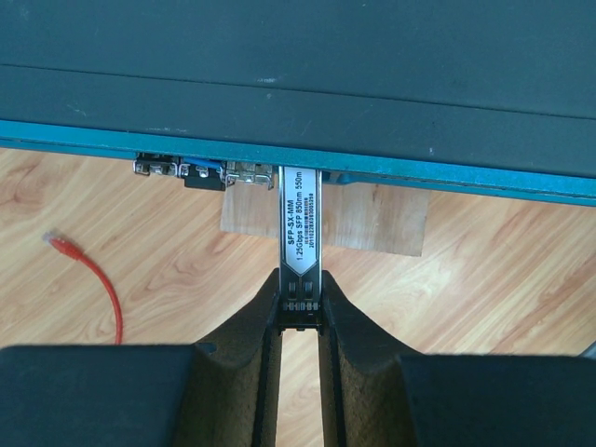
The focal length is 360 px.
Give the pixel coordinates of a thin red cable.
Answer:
(107, 284)

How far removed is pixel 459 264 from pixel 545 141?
33.6 cm

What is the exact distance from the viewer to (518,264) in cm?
40.7

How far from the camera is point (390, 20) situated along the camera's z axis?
9.7cm

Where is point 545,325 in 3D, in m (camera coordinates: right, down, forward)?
(0.273, 0.112, 0.407)

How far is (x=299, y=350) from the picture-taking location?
1.334ft

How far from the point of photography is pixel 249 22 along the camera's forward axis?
9.8 centimetres

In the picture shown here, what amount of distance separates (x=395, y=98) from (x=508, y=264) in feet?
1.247

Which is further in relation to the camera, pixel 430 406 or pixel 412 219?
pixel 412 219

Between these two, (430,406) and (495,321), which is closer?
(430,406)

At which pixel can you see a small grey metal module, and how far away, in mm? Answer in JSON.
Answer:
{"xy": [300, 219], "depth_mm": 116}

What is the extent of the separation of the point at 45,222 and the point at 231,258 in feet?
0.709

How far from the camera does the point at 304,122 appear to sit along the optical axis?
9.8cm

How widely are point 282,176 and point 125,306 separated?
1.212 ft

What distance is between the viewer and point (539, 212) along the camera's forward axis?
408 mm

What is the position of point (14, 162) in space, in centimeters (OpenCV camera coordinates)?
(-32.9, -7.3, 40.8)

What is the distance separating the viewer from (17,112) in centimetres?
10.0

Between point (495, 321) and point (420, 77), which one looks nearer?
point (420, 77)

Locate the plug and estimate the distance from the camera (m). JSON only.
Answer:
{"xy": [55, 240], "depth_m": 0.398}

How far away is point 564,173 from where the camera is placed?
0.097m
